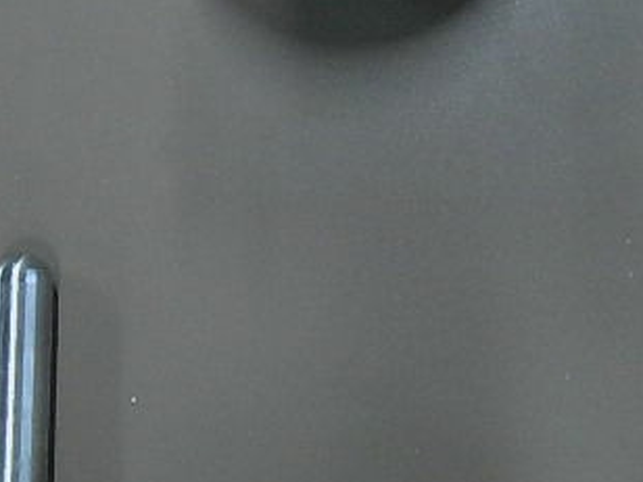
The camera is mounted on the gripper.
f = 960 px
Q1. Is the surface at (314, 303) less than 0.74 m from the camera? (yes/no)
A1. yes

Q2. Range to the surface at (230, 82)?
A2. 0.381 m, roughly.

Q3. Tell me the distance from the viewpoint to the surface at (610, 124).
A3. Around 0.357 m.

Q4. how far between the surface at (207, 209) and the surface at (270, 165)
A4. They're about 0.030 m apart.

